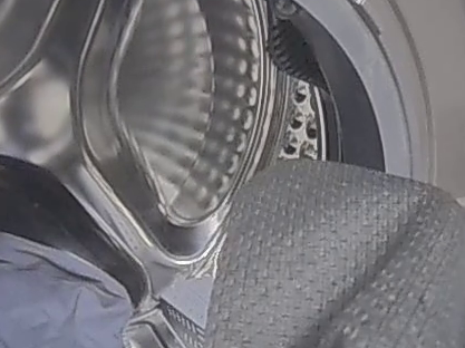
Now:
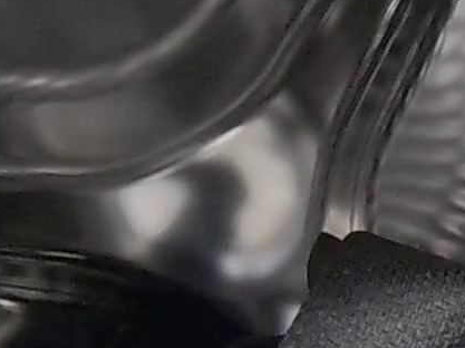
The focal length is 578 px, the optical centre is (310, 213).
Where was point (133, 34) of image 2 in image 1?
out of view
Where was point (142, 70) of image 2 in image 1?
out of view
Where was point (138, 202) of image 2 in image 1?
out of view
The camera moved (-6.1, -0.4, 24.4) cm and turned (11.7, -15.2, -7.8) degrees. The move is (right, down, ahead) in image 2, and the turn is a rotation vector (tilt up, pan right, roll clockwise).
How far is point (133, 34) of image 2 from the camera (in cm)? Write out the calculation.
Same point in image 1: out of view, so can't triangulate
Depth by eye ≈ 22.1 cm
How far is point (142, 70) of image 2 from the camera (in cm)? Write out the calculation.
Same point in image 1: out of view, so can't triangulate
Depth by eye ≈ 22.4 cm
